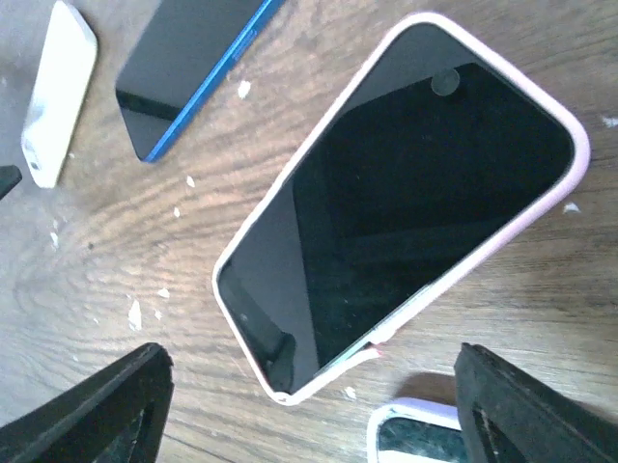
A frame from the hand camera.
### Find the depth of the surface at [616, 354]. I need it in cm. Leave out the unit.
10.1

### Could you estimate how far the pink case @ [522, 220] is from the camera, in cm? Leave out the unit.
10.8

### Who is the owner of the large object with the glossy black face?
That cannot be determined from the photo.

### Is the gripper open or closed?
It is open.

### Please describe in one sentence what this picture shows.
The picture shows several flat, phone-like objects lying on a wood-grain surface scattered with small pale flecks, with two dark gripper fingers visible at the lower edge.

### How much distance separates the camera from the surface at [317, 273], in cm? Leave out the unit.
15.2

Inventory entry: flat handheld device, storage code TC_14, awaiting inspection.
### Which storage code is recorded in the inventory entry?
TC_14

